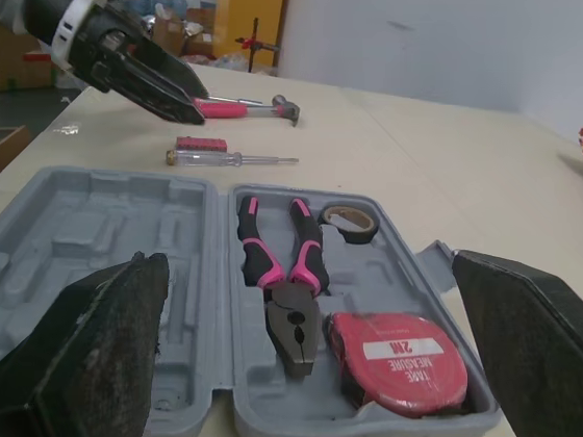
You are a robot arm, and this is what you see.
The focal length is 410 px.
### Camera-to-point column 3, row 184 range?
28.8 centimeters.

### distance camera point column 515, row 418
7.4 centimeters.

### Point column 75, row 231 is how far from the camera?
22.5 centimeters.

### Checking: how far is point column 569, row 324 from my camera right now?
6.2 centimeters.

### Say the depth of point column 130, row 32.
30.8 centimeters.

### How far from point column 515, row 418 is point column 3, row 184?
33.3 centimeters.

